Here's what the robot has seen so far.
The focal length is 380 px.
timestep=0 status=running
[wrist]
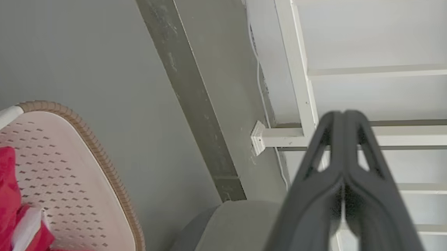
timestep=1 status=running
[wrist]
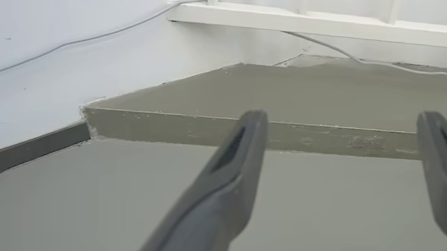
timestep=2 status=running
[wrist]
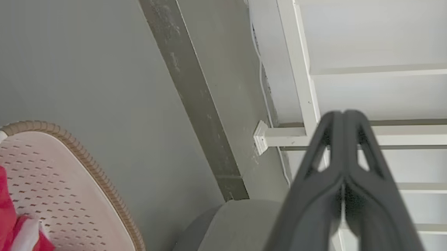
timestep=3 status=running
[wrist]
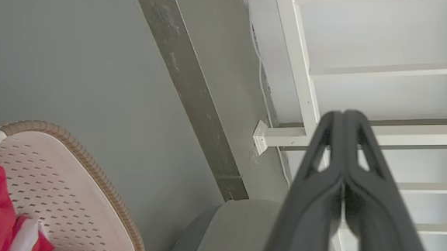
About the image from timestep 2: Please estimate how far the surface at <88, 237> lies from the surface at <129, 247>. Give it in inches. 2.1 in
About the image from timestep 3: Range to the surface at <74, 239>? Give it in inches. 22.2 in
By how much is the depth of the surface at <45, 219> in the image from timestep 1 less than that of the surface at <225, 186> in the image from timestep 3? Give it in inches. 11.3 in
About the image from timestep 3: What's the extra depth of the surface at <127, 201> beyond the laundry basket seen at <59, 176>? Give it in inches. 9.4 in
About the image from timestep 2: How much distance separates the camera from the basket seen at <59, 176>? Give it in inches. 19.5 in
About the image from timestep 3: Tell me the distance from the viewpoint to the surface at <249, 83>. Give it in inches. 40.9 in
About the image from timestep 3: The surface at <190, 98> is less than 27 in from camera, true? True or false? False
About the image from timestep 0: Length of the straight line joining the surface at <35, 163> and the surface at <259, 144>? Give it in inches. 26.0 in
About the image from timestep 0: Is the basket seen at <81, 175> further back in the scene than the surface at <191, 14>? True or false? False
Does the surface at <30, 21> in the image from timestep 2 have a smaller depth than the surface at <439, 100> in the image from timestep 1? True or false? True
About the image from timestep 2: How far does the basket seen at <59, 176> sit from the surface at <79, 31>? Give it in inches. 10.0 in
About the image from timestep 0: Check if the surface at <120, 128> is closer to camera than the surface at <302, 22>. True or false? True
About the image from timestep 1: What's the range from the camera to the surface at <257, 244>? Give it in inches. 25.5 in
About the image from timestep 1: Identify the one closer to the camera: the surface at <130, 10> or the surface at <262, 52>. The surface at <130, 10>
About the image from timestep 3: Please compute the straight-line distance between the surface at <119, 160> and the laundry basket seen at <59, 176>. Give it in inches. 8.8 in
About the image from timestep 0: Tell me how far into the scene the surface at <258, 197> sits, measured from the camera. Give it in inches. 43.2 in
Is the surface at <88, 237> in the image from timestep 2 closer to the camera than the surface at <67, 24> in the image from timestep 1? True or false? True
